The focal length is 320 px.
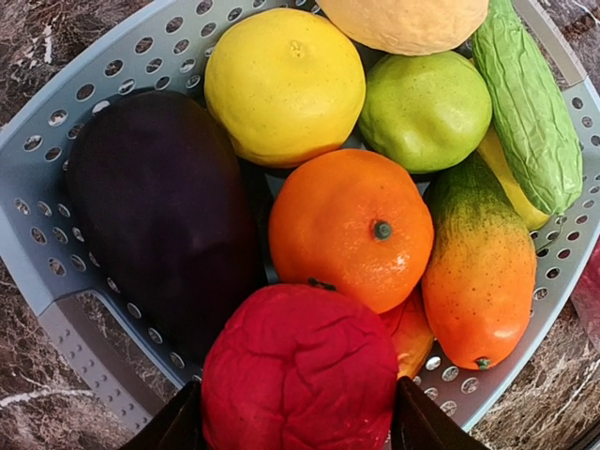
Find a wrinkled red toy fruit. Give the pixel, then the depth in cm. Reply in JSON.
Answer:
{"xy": [300, 366], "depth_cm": 7.4}

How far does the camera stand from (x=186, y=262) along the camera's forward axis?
107mm

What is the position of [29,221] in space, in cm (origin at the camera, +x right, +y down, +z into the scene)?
(-10.0, -0.2, 9.4)

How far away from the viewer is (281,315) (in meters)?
0.08

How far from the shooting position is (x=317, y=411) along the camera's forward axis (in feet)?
0.23

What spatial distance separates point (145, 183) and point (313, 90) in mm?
69

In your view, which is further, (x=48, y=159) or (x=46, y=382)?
(x=46, y=382)

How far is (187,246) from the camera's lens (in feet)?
0.35

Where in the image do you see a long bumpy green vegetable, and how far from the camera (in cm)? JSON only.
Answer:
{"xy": [530, 103], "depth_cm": 11.2}

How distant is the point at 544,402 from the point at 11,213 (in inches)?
15.84

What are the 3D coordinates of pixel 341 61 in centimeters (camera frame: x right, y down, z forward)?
(2.0, -6.6, 11.6)

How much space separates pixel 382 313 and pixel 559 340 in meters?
0.23

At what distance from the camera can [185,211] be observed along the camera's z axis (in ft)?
0.35

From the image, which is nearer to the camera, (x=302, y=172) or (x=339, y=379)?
(x=339, y=379)

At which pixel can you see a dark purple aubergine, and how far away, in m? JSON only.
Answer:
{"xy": [159, 216], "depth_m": 0.103}

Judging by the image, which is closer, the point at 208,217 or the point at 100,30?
the point at 208,217

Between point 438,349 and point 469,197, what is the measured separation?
81 mm

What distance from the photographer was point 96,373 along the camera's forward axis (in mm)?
84

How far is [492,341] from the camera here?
0.341 feet

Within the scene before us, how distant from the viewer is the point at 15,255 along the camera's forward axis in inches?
3.21

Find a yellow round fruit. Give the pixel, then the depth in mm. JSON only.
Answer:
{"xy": [284, 83], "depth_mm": 110}
